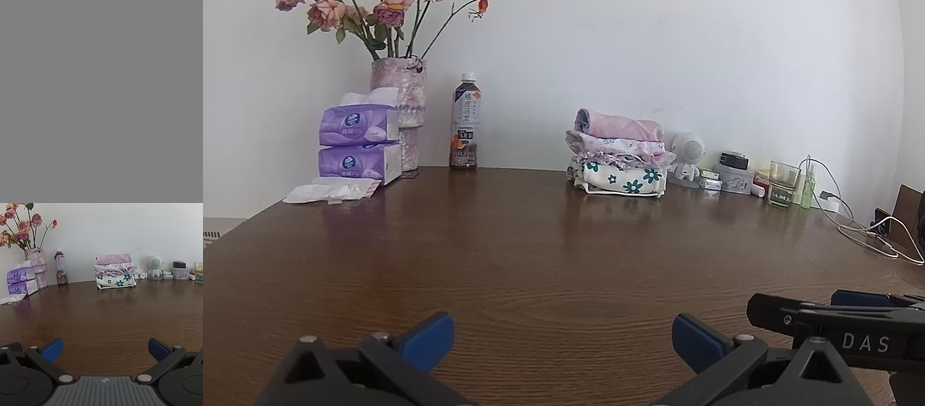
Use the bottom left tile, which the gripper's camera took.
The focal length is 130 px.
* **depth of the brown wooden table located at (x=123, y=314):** 31.9 centimetres
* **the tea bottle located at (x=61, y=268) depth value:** 71.6 centimetres
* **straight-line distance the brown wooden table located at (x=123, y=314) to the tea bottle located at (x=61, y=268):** 53.5 centimetres
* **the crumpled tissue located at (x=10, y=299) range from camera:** 53.1 centimetres
